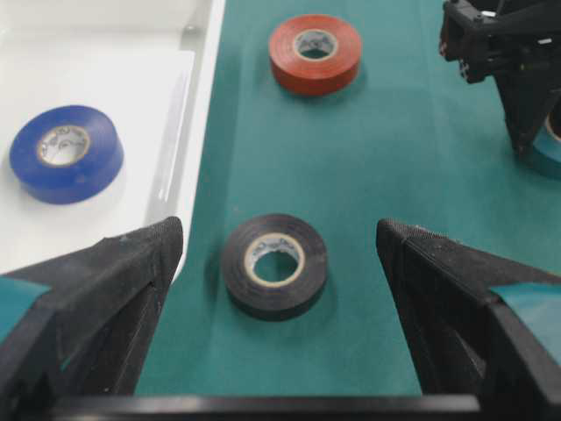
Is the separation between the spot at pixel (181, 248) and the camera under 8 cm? no
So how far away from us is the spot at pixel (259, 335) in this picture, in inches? approx. 13.4 in
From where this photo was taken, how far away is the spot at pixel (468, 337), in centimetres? approx. 10.7 cm
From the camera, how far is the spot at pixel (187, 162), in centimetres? approx. 36.3 cm
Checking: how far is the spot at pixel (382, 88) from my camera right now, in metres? approx. 0.444 m
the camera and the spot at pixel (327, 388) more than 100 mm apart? yes
